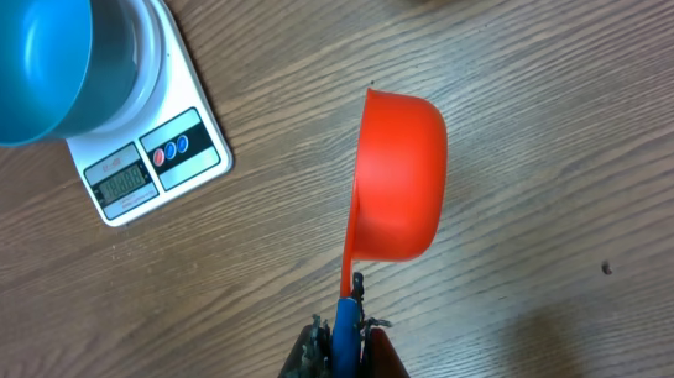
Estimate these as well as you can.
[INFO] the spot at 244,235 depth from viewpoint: 37.6 centimetres
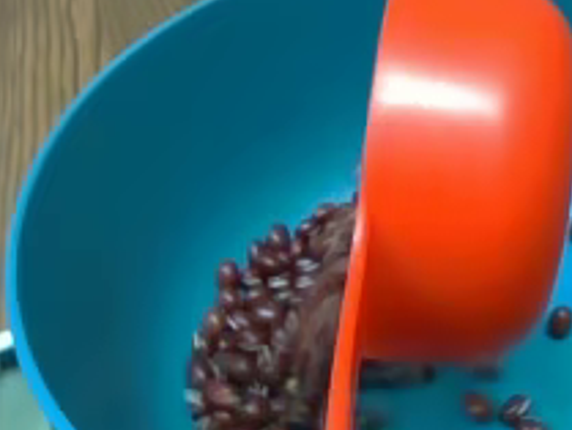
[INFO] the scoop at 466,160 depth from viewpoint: 11.6 centimetres
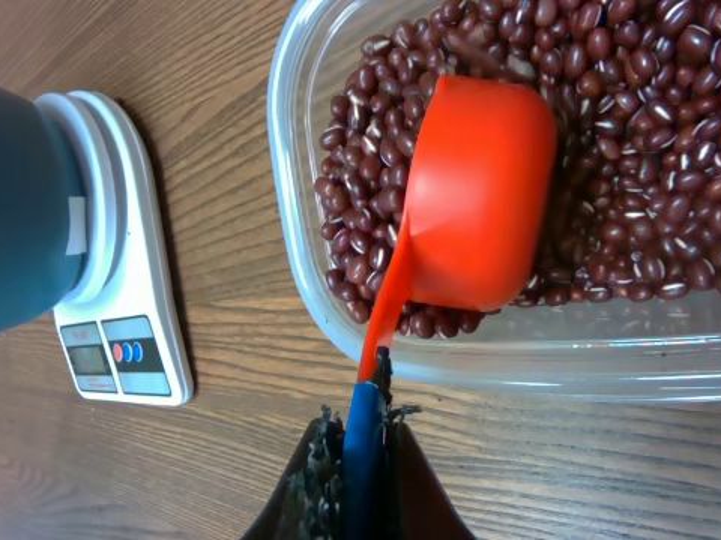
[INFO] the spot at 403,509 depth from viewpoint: 6.1 centimetres
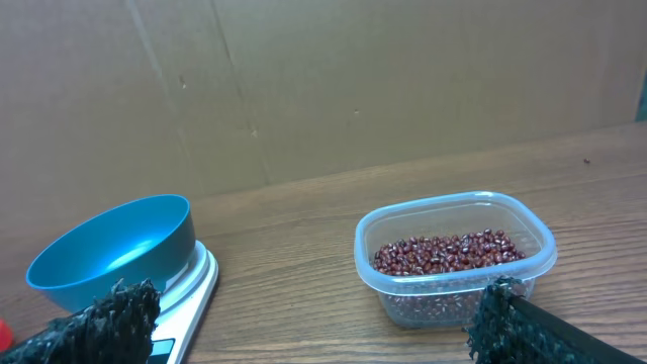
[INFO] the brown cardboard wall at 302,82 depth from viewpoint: 56.4 centimetres
